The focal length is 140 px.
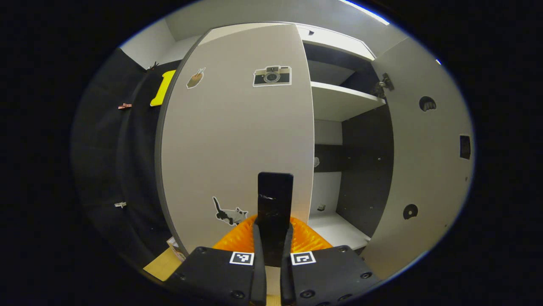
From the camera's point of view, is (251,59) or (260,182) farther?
(251,59)

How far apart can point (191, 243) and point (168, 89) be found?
37.7 cm

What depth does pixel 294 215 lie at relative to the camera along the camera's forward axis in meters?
0.149

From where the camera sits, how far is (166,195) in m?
0.193

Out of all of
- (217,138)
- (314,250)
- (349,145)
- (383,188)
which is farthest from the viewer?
(349,145)

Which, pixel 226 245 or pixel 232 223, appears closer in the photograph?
pixel 226 245

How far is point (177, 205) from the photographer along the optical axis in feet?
0.635

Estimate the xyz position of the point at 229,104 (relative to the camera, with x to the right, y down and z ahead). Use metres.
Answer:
(-0.056, -0.080, 0.171)

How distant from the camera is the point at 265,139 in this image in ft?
0.526

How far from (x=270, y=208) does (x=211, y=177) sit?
0.107 meters

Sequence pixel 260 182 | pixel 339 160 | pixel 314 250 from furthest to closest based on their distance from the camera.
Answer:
pixel 339 160 > pixel 260 182 > pixel 314 250

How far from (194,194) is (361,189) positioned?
18.15 inches

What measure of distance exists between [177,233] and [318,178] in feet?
1.694

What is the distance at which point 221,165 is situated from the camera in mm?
175

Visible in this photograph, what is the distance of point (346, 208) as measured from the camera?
1.429ft

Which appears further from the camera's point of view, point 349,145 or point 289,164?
point 349,145

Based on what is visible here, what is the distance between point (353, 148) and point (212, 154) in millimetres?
456

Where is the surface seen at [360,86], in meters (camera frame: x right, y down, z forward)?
(0.300, -0.259, 0.321)

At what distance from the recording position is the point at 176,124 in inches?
7.49

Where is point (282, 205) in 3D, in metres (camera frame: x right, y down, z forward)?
(0.011, 0.051, 0.115)

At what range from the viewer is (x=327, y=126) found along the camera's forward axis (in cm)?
50.8

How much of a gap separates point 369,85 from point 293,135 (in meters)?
0.363

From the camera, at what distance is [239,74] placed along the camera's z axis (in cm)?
16.8
